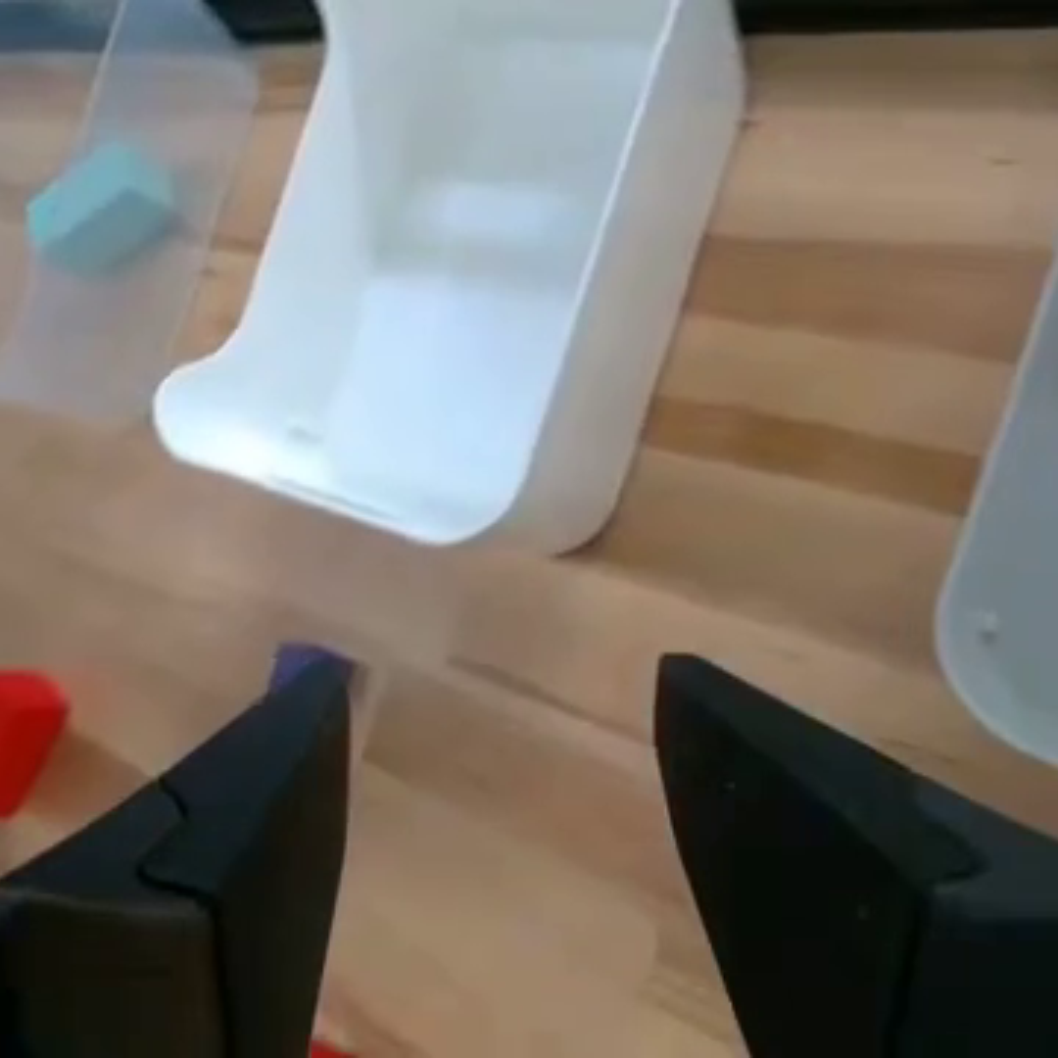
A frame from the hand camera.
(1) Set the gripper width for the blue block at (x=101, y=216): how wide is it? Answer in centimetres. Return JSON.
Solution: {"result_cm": 7}
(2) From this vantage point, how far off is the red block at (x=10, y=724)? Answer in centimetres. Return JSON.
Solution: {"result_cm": 40}
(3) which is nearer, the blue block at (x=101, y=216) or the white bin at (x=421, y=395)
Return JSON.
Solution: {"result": "white bin"}
